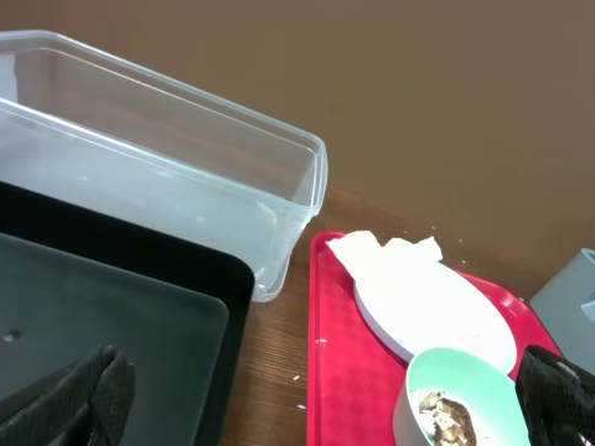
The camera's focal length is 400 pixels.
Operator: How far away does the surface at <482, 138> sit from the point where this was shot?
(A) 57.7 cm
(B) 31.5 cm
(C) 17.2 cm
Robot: A
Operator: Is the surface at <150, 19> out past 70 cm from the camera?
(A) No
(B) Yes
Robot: A
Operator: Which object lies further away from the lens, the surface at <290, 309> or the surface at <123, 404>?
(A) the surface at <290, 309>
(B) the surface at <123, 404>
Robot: A
